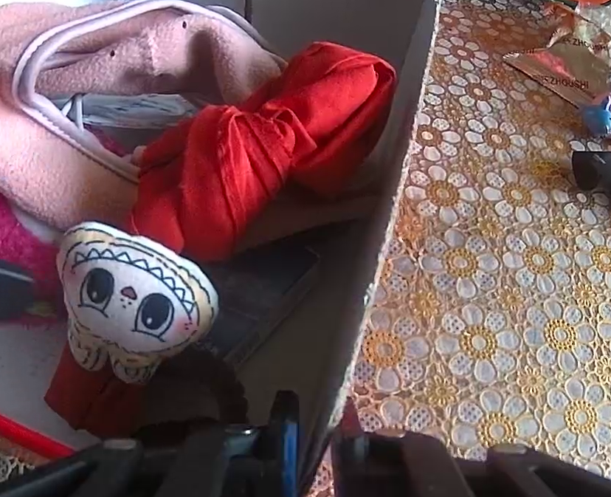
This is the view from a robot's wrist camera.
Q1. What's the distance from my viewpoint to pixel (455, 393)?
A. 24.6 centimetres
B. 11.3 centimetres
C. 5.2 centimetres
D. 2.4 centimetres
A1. A.

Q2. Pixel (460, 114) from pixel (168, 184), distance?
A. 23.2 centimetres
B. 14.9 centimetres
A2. A.

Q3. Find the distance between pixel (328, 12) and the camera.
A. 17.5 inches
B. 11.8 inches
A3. B.

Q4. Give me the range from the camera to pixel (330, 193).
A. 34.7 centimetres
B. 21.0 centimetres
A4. B.

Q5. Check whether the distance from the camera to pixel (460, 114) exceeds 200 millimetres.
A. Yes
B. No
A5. A.

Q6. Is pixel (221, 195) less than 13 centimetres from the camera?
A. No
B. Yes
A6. A.

